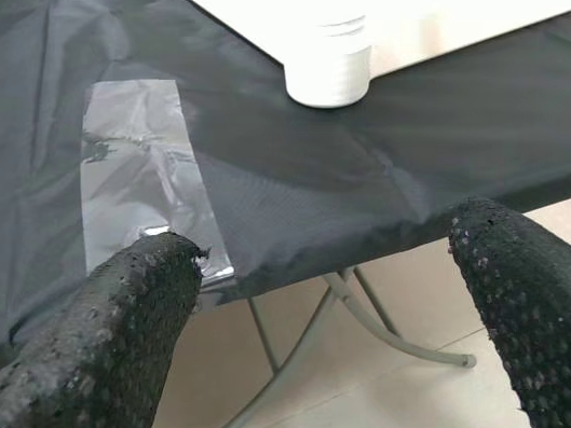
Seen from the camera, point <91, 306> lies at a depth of 2.6 inches.
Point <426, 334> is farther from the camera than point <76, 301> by 29.5 inches.
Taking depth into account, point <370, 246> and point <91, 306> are 5.2 inches apart.
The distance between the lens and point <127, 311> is 2.7 inches.
